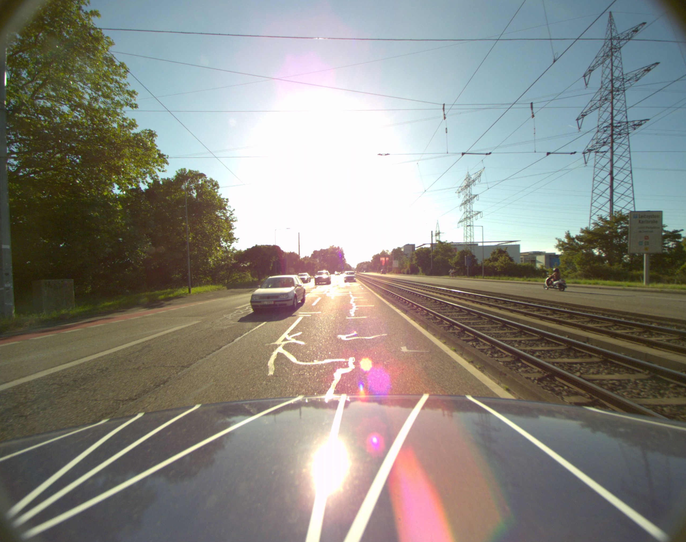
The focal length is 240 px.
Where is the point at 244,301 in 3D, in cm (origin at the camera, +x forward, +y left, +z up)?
(1495, 608, -187)

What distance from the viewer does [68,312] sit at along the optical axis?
11.1m

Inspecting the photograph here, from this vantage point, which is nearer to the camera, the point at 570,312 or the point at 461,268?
the point at 570,312

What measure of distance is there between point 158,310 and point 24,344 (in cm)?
598

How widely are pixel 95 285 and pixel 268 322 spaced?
18.9 m

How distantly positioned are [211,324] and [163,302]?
9244 millimetres

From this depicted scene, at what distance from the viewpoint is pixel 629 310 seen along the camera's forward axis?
867cm

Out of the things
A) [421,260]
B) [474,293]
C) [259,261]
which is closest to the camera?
[474,293]

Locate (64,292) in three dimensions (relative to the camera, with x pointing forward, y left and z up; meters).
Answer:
(10.97, 12.56, -0.96)

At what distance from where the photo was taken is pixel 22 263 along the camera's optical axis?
39.3 feet

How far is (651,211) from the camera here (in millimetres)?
18230

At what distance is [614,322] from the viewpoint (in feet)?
23.9

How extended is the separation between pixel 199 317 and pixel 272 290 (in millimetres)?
3089

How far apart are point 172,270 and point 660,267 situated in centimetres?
5118

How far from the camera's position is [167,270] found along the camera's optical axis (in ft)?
77.7

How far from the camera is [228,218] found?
919 inches

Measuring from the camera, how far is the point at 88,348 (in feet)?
19.6

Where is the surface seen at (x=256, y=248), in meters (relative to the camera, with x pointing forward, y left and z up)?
(34.42, 12.22, 3.22)

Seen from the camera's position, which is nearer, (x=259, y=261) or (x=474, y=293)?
(x=474, y=293)

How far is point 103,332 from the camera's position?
7.69 m

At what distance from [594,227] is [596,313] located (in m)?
38.3

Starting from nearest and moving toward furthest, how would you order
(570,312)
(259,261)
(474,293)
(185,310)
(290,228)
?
(570,312) → (185,310) → (474,293) → (259,261) → (290,228)

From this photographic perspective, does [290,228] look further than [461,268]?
No
